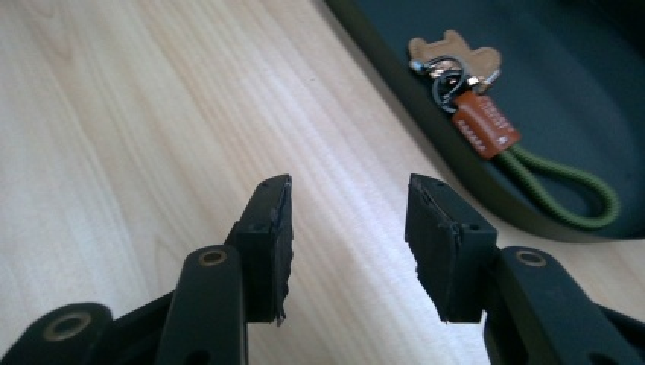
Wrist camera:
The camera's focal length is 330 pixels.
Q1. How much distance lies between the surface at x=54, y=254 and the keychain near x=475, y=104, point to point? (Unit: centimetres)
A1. roughly 25.1 centimetres

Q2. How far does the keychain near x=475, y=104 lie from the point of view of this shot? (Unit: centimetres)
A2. It's about 18.8 centimetres away.

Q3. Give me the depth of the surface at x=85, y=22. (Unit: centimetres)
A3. I'd estimate 22.5 centimetres.

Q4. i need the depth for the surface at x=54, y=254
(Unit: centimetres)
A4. I'd estimate 18.2 centimetres.

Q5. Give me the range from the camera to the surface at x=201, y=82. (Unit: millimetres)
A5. Estimated at 210 millimetres.

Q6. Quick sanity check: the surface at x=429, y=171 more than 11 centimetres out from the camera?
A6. Yes.

